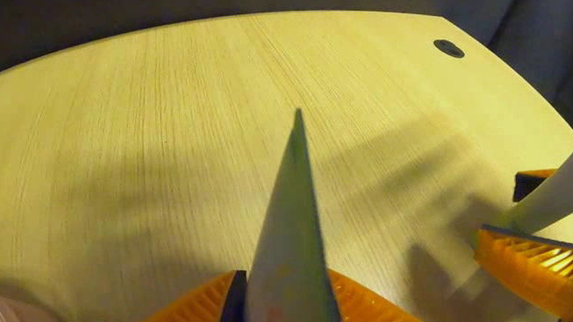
How do pixel (111, 231) and pixel (141, 63) compare, which is closer to the camera?
pixel (111, 231)
Which is closer to the camera if you compare pixel (116, 262) and pixel (327, 44)?
pixel (116, 262)
Which is farther from the spot the photo was taken from, pixel (349, 267) or pixel (332, 66)?
pixel (332, 66)
I'd like the distance from the camera to pixel (353, 4). I need it in inches. Digits only.
15.4
Report the point-to-point distance between pixel (111, 231) and pixel (116, 262). I need it in inches. Digits only.
1.1
